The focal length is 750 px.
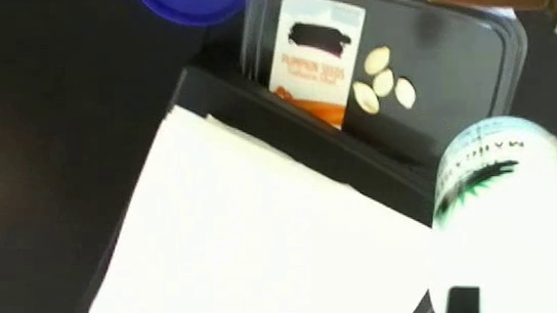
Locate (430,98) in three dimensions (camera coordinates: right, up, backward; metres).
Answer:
(0.100, 0.038, -0.490)

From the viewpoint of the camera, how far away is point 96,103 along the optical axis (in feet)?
1.80

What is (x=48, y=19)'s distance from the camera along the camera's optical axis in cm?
53.2

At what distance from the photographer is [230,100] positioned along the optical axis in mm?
482

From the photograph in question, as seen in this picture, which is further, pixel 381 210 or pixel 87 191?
pixel 87 191

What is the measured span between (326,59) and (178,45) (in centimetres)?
9.7

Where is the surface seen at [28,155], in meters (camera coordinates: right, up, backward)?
(-0.176, -0.002, -0.576)

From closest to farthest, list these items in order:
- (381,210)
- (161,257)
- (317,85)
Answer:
1. (381,210)
2. (161,257)
3. (317,85)

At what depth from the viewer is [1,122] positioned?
1.872ft

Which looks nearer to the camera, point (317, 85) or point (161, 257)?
point (161, 257)

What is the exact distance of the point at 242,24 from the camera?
0.50 m

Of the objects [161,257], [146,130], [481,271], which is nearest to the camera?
[481,271]

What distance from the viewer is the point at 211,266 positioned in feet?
1.52

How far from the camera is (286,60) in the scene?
505mm

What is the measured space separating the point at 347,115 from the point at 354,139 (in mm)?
21

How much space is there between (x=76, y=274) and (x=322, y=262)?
24.5 cm

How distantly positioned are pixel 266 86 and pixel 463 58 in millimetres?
131

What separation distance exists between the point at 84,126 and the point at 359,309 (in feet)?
0.78

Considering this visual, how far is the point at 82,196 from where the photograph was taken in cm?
57.9

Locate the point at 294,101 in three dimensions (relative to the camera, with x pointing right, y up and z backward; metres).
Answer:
(0.012, 0.036, -0.515)

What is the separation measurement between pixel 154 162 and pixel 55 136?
0.15 meters

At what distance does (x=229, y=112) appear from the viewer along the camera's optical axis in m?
0.48

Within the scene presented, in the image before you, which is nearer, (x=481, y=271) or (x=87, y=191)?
(x=481, y=271)
